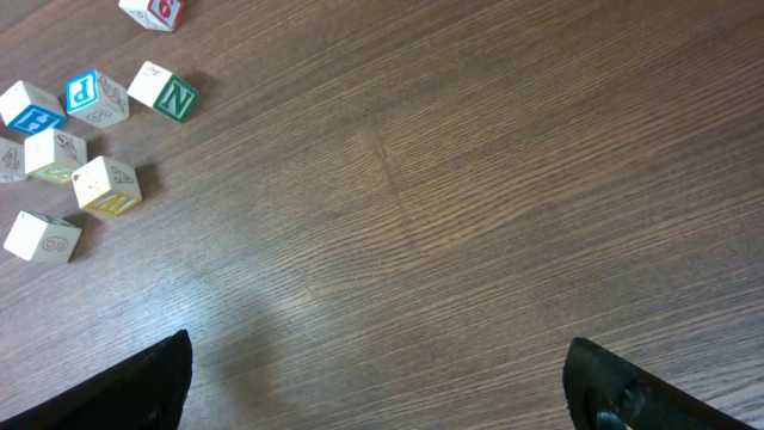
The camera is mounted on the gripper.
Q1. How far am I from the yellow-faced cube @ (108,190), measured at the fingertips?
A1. 270mm

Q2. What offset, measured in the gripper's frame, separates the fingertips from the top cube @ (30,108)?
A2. left 290mm, up 19mm and forward 252mm

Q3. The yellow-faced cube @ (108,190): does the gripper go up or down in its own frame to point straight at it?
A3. down

